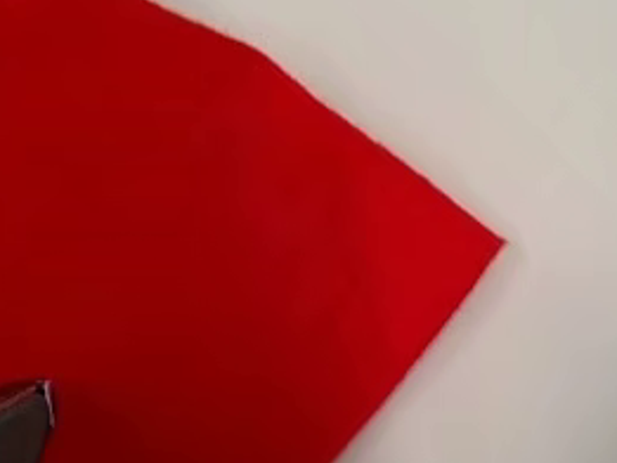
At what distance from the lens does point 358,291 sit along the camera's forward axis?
0.333 feet

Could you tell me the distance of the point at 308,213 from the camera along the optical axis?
0.341ft

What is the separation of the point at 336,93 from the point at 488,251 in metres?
0.025

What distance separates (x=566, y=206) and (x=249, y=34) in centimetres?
4.2

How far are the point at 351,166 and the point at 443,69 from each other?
0.016m

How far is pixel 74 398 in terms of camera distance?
9.6 cm

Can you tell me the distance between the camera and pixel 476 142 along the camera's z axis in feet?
0.349

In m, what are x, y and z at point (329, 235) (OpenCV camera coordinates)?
(0.002, 0.001, 0.103)

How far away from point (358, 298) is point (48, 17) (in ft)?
0.168

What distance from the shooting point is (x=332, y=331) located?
10.0cm

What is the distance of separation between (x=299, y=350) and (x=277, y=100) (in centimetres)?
3.0

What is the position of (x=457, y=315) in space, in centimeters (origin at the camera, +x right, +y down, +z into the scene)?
(1.6, 0.9, 10.1)

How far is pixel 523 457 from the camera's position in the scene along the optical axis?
9.6cm

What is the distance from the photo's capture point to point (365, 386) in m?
0.098

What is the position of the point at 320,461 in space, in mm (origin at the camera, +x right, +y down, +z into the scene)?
(1, 24, 96)

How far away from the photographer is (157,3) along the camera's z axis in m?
0.115

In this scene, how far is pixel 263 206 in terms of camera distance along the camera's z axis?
0.104 m
